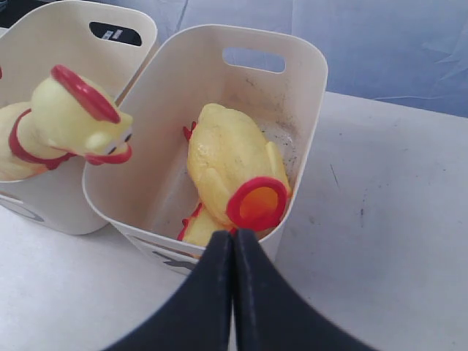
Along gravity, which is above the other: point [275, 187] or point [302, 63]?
point [275, 187]
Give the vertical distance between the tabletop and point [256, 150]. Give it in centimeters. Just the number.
13.9
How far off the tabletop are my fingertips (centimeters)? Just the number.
26.6
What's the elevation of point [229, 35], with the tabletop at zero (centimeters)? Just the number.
13.1
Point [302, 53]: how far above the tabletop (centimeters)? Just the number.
12.9
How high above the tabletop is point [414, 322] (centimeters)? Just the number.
0.0
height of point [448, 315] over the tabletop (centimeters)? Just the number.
0.0
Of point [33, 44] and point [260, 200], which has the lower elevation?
point [33, 44]
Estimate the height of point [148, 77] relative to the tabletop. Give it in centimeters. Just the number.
13.2
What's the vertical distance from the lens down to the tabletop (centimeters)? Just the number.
38.3
